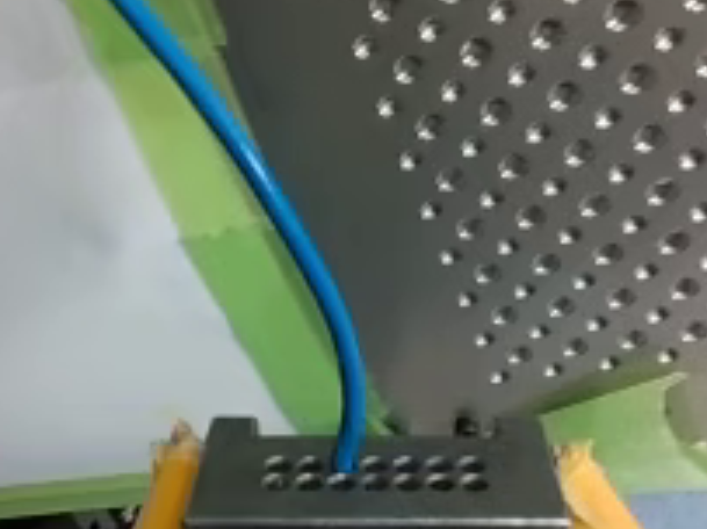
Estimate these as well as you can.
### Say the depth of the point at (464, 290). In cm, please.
36.0 cm.

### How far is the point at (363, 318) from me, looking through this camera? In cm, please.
Maybe 37.9 cm.

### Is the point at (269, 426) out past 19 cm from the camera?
Yes

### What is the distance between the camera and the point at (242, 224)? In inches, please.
14.1 in, roughly.

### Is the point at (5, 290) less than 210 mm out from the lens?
No

